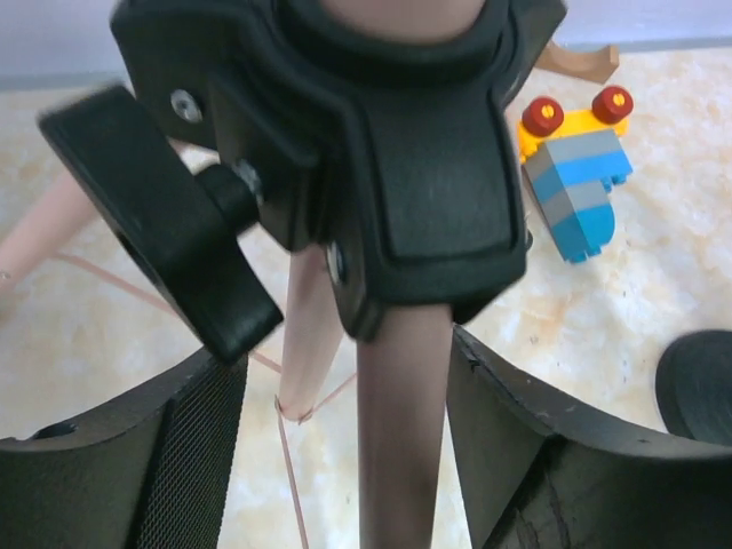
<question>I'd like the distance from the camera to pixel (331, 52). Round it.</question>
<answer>7 cm</answer>
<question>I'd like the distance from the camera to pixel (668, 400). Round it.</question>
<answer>33 cm</answer>
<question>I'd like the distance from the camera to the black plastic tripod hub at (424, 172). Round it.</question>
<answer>7 cm</answer>
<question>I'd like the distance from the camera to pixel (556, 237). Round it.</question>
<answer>38 cm</answer>
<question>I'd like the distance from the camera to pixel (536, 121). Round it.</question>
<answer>36 cm</answer>
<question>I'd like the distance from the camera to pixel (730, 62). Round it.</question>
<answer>52 cm</answer>
